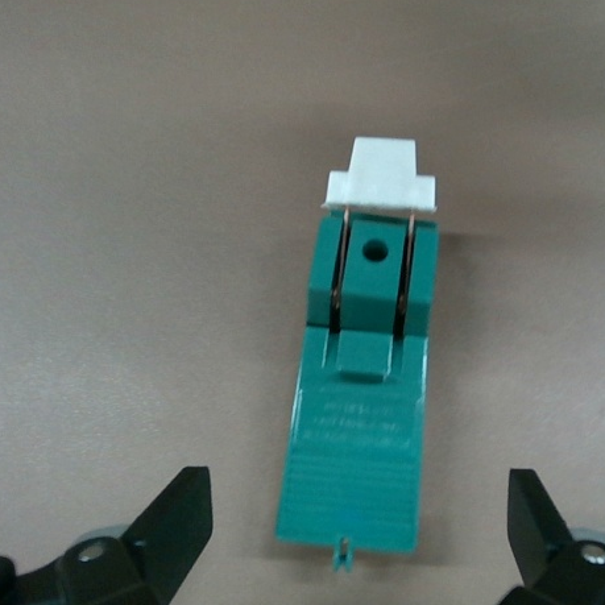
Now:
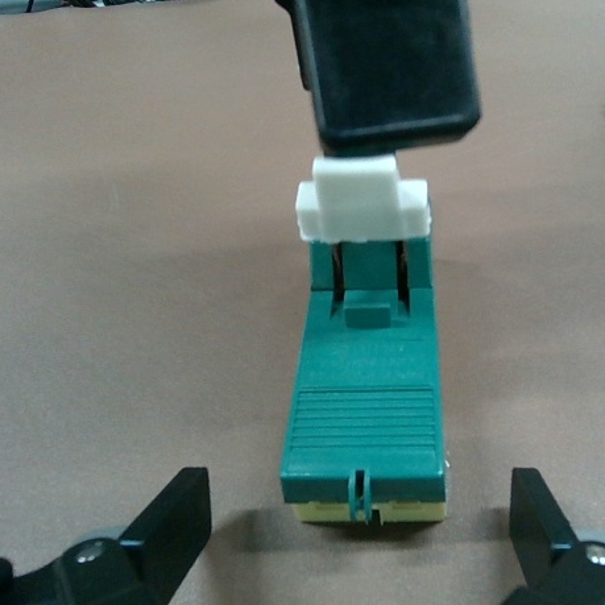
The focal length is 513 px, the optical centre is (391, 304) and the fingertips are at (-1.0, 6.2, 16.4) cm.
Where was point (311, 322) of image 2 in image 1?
[307, 366]
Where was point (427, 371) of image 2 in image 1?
[411, 439]
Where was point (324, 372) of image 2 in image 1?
[316, 431]
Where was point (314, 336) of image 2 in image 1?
[308, 386]
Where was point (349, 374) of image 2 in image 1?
[339, 437]
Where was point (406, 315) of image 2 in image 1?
[398, 368]
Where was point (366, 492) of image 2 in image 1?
[349, 558]
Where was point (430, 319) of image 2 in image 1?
[419, 379]
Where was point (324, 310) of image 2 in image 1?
[320, 349]
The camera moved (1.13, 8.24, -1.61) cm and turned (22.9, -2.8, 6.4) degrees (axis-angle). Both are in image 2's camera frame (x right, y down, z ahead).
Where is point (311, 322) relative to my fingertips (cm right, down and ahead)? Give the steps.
In image 1: (307, 366)
Lens distortion: small
With the camera's turn undone = (307, 366) rotated by (-22.9, 2.8, -6.4) degrees = (344, 605)
Parallax in y = 605 - 322 = 283 px
Pixels from centre = 605 - 304 = 301 px
Depth = (focal length × move down - pixels from centre × move ahead) / parallax = (513 × 8.24 - 301 × (-1.61)) / 283 = (4227.12 - (-484.61)) / 283 = 4711.73 / 283 = 16.6 cm
Right of the camera = (x - centre x) × depth / focal length = (311 - 391) × 16.6 / 513 = -2.6 cm
Down from the camera = (y - centre y) × depth / focal length = (322 - 304) × 16.6 / 513 = 0.6 cm
Offset = (right, down, depth) - fingertips = (-2.6, 0.6, 16.6) - (-1.0, 6.2, 16.4) = (-1.6, -5.6, 0.2) cm
Between the fingers? no
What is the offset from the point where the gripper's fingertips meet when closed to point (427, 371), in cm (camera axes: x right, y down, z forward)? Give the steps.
In image 1: (411, 439)
Lens distortion: small
With the camera's turn undone = (411, 439) rotated by (-22.9, 2.8, -6.4) degrees = (475, 695)
Parallax in y = 695 - 371 = 324 px
Pixels from centre = 695 - 304 = 391 px
Depth = (focal length × move down - pixels from centre × move ahead) / parallax = (513 × 8.24 - 391 × (-1.61)) / 324 = (4227.12 - (-629.51)) / 324 = 4856.63 / 324 = 15.0 cm
Right of the camera = (x - centre x) × depth / focal length = (427 - 391) × 15.0 / 513 = 1.1 cm
Down from the camera = (y - centre y) × depth / focal length = (371 - 304) × 15.0 / 513 = 2.0 cm
Offset = (right, down, depth) - fingertips = (1.1, 2.0, 15.0) - (-1.0, 6.2, 16.4) = (2.1, -4.2, -1.4) cm
Between the fingers? no
